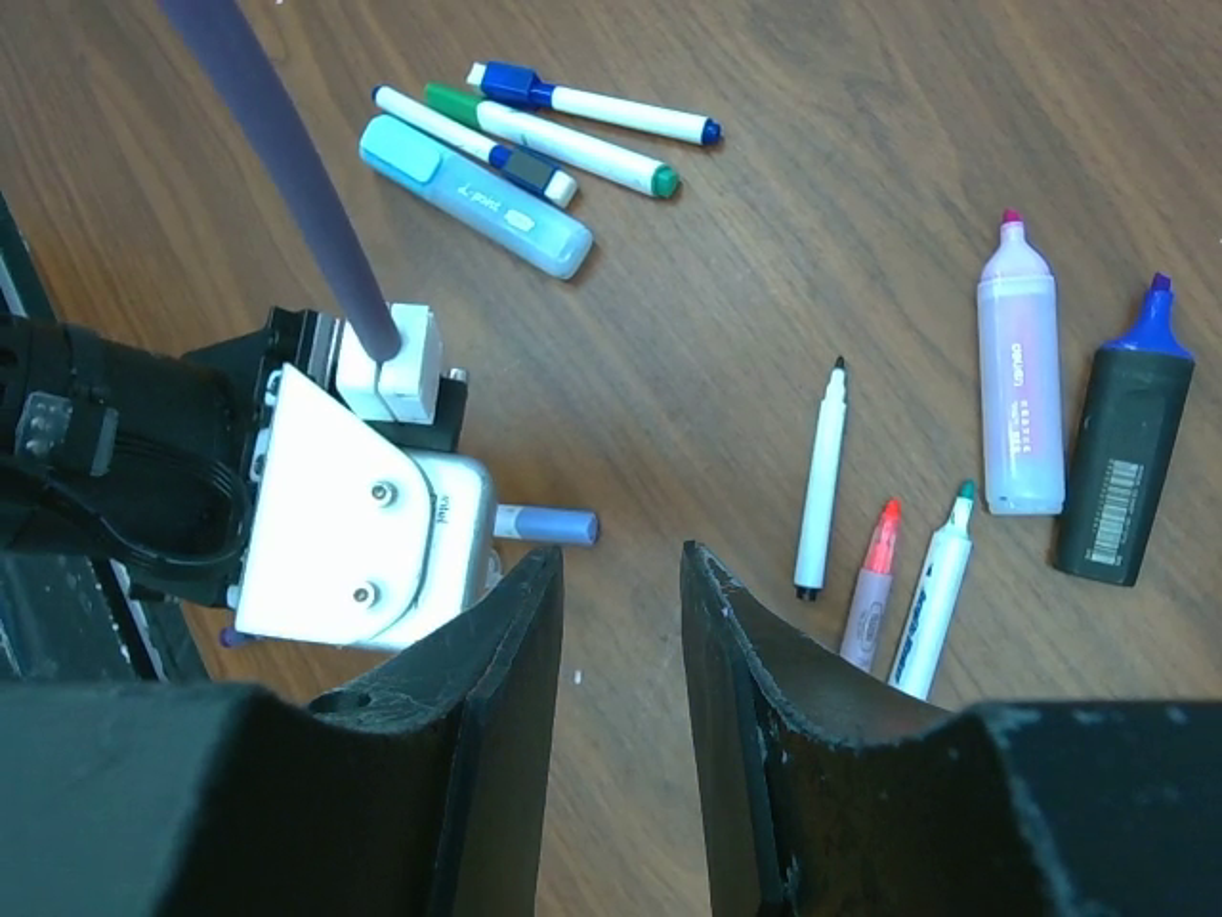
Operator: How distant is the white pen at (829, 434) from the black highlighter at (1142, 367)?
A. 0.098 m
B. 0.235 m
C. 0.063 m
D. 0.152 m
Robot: A
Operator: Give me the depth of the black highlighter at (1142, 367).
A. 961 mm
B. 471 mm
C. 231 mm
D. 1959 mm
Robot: C
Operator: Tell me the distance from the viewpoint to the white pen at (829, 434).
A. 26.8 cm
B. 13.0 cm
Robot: A
